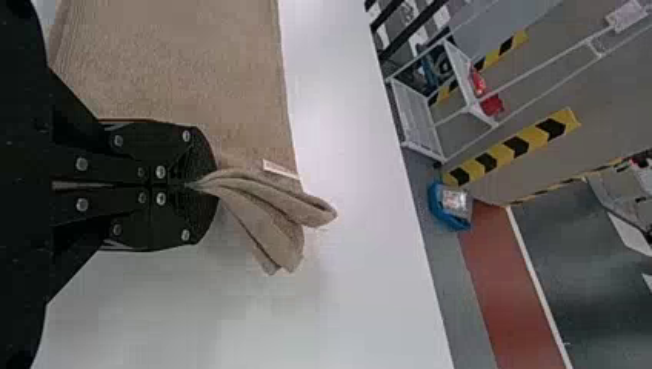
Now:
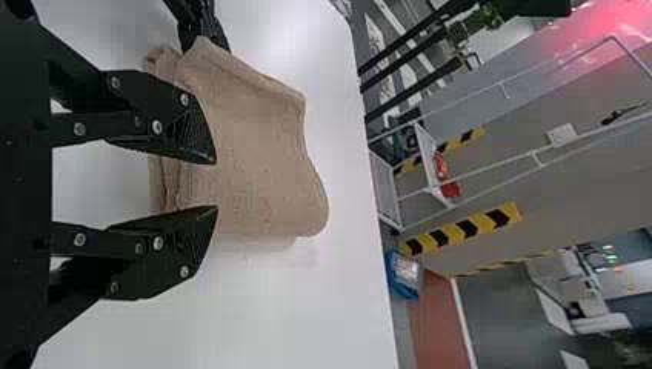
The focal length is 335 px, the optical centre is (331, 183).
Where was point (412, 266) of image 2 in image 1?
[460, 195]
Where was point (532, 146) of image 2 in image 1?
[587, 34]
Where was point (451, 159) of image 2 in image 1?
[490, 74]
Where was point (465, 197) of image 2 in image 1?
[510, 111]
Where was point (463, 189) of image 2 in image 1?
[507, 102]
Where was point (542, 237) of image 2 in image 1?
[607, 143]
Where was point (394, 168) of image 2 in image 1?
[428, 98]
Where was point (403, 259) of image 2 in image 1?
[449, 189]
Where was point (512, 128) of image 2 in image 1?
[560, 23]
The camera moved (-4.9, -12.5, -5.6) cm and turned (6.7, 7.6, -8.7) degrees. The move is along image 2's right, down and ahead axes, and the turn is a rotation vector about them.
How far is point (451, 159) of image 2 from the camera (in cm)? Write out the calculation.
In image 1: (490, 74)
Lens distortion: small
Corrected for the turn = (490, 74) rotated by (-6.7, -7.6, 8.7) degrees = (446, 140)
Shift in y = 140 - 159 = -19 px
Pixels from centre = 140 - 183 = -43 px
Depth = (focal length * move down - pixels from centre * move ahead) / shift = (335 * (-12.5) - (-43) * (-5.6)) / (-19) = (-4187.5 - 240.8) / (-19) = -4428.3 / (-19) = 233.1 cm
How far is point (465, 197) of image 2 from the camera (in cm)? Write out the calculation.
In image 1: (510, 111)
Lens distortion: small
Corrected for the turn = (510, 111) rotated by (-6.7, -7.6, 8.7) degrees = (460, 177)
Shift in y = 177 - 197 = -20 px
Pixels from centre = 177 - 183 = -6 px
Depth = (focal length * move down - pixels from centre * move ahead) / shift = (335 * (-12.5) - (-6) * (-5.6)) / (-20) = (-4187.5 - 33.6) / (-20) = -4221.1 / (-20) = 211.1 cm
